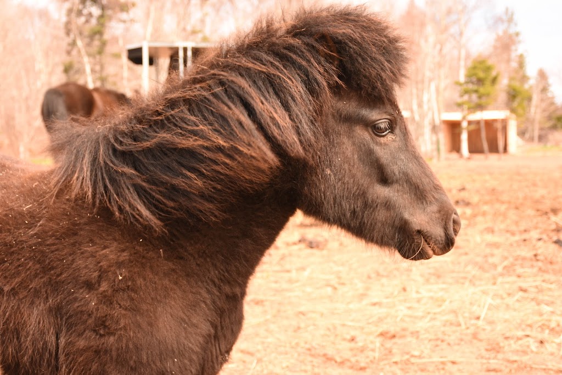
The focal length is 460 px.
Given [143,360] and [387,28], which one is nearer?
[143,360]

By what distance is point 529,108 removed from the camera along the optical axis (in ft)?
181

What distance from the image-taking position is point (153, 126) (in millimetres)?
2023

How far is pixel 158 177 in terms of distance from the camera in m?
1.96

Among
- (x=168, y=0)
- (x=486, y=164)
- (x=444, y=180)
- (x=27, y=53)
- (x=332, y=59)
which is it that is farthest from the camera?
(x=27, y=53)

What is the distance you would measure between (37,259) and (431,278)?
4523 millimetres

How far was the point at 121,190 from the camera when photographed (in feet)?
6.29

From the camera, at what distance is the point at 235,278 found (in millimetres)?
2129

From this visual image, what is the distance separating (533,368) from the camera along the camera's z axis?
3.35 metres

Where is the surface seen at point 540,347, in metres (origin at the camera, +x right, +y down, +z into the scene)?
(2.04, 1.26, 3.64)

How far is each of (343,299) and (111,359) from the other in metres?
3.49

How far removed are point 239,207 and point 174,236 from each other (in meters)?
0.32

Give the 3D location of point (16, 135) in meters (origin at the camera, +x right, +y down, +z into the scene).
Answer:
(-14.52, -2.86, 25.50)

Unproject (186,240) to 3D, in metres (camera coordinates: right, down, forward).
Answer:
(-0.41, 0.23, 2.02)

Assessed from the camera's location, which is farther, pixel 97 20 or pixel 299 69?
pixel 97 20

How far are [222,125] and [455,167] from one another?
19497 mm

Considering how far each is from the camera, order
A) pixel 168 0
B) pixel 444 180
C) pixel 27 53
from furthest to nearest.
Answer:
1. pixel 27 53
2. pixel 168 0
3. pixel 444 180

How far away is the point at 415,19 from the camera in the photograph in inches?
1348

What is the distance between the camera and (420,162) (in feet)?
7.77

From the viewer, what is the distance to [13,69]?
32.0 meters

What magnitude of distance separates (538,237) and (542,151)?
104ft

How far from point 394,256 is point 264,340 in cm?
197

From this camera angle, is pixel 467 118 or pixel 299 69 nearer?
pixel 299 69
